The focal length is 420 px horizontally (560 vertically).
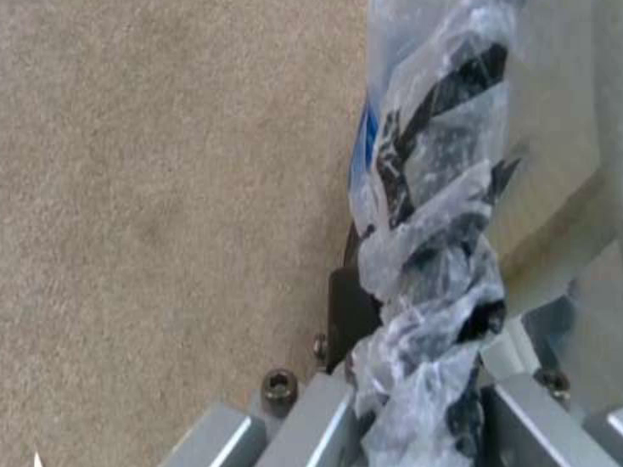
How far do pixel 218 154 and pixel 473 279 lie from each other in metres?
0.339

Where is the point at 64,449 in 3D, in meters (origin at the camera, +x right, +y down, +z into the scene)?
(-0.191, 0.126, 0.326)

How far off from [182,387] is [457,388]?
1.016 feet

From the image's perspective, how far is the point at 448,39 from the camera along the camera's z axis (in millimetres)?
81

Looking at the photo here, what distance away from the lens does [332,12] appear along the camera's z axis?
44.4 cm

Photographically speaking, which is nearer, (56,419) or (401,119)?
(401,119)

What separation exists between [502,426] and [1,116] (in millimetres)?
416

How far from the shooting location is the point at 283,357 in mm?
379

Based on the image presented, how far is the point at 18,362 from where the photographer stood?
33.1 cm

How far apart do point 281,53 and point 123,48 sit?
5.66 inches

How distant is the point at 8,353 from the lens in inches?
13.04

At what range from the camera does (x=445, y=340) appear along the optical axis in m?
0.081

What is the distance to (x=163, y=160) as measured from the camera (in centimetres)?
37.6

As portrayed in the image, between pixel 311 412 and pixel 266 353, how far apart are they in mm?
302

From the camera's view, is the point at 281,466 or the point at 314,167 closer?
the point at 281,466

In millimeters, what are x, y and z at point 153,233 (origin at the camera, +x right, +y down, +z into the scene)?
(-134, 1, 364)

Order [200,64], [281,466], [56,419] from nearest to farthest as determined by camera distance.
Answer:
[281,466], [56,419], [200,64]

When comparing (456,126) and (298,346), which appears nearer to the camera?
(456,126)

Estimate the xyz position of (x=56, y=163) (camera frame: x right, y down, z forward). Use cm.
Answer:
(-21.1, -4.3, 36.0)

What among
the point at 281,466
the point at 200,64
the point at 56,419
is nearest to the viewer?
the point at 281,466

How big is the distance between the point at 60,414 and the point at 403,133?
1.140 feet

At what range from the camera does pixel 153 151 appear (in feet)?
1.234

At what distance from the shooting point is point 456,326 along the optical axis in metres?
0.080
